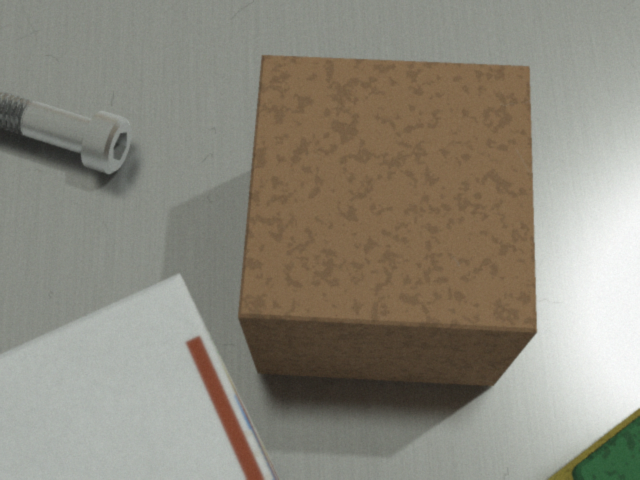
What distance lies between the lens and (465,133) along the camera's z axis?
229mm

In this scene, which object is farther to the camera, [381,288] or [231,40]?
[231,40]

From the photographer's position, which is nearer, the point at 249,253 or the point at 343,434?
the point at 249,253

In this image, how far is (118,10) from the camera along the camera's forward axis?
0.318m

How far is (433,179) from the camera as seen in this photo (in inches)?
8.85

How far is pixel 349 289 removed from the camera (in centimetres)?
21.5

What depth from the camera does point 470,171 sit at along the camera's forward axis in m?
0.225

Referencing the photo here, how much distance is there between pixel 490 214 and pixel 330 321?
47mm

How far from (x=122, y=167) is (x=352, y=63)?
0.097 meters

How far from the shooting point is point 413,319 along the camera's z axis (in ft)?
0.696

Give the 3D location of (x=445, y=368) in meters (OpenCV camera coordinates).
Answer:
(0.035, 0.035, 0.251)

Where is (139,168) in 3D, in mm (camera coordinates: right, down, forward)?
(-59, -23, 296)

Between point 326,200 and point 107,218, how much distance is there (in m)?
0.096

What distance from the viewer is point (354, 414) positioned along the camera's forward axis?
267 mm

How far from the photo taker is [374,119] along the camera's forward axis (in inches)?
9.09

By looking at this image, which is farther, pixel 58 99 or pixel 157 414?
pixel 58 99

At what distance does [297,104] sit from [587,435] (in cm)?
12.7

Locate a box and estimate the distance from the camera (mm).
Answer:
(390, 220), 221 mm
